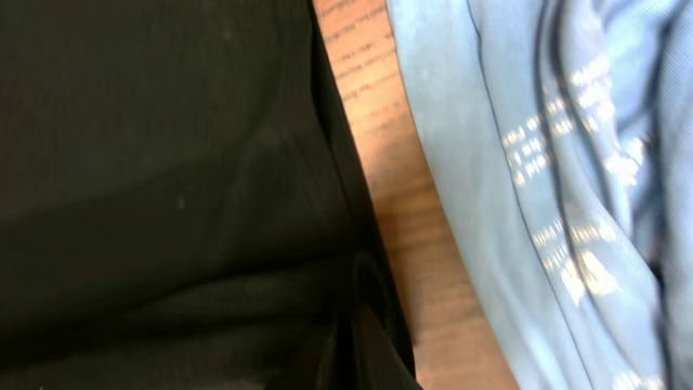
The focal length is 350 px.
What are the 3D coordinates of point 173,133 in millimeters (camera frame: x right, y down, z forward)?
(-88, -31, 181)

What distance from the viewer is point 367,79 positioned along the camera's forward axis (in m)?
0.167

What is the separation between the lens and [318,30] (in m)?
0.167

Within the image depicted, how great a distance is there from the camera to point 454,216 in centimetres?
17.2

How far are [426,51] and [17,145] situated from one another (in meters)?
0.229

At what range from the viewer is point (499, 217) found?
165 millimetres

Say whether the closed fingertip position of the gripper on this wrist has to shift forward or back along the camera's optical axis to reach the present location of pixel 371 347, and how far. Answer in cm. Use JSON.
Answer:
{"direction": "back", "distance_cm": 2.8}

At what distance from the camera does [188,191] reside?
186 mm

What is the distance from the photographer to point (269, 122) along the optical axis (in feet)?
0.568

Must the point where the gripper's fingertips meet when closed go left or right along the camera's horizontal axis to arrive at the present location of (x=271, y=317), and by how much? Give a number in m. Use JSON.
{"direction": "left", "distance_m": 0.039}

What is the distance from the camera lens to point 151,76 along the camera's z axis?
0.178 metres

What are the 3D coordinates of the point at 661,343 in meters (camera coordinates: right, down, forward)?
(0.137, 0.065, 0.150)

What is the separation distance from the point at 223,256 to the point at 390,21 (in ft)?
0.473

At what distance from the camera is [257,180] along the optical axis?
18.1cm

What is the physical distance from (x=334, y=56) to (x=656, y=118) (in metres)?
0.136

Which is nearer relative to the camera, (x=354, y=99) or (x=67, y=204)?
(x=354, y=99)

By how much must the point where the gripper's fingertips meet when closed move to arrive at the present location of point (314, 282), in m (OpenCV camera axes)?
(-0.015, 0.011, 0.089)

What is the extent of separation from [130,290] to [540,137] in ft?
0.744

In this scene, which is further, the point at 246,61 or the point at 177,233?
the point at 177,233

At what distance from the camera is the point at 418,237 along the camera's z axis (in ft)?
0.586

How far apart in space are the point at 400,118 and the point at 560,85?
2.61 inches

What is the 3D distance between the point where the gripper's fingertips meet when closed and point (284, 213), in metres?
0.094

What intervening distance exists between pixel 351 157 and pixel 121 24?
13.5 centimetres

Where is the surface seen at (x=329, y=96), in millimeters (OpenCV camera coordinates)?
(-7, -46, 169)

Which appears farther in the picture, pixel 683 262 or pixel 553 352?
pixel 553 352
